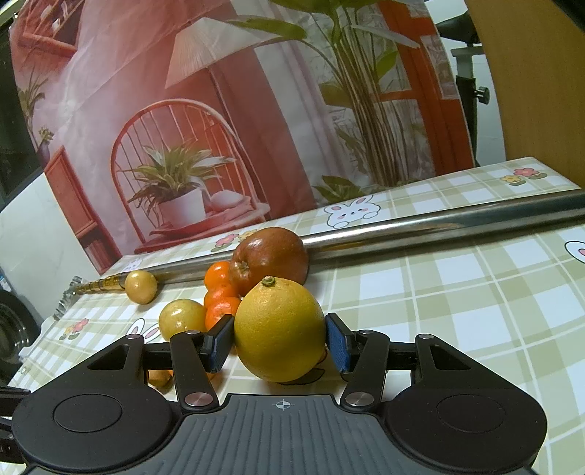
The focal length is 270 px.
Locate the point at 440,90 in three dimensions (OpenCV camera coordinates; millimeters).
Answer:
(332, -345, 422)

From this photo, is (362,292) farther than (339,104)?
No

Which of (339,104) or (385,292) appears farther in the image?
(339,104)

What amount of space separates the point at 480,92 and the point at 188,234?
3.112 feet

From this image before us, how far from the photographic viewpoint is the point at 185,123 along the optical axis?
56.1cm

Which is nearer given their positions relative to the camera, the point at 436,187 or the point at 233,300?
the point at 233,300

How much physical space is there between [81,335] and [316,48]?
676 millimetres

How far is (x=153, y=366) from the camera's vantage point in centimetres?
8.6

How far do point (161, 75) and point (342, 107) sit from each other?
1.393 ft

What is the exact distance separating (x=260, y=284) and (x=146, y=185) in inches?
26.56

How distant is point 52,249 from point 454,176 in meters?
1.668

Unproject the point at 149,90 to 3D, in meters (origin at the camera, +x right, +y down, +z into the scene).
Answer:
(-0.320, -0.402, 0.521)

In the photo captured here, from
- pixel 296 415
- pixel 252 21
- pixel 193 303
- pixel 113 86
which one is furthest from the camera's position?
pixel 113 86

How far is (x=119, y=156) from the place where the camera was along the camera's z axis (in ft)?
2.062

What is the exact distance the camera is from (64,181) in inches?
27.42

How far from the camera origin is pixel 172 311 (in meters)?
0.219

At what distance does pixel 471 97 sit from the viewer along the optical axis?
1.840ft

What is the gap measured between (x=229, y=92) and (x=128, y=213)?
0.469 m

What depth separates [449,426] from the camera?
42 millimetres

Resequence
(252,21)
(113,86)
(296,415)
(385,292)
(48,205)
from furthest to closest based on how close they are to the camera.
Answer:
(48,205) → (113,86) → (252,21) → (385,292) → (296,415)

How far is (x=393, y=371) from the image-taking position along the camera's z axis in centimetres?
12.8

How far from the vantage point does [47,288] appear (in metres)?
1.116

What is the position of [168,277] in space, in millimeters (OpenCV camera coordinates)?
(-155, 30, 353)
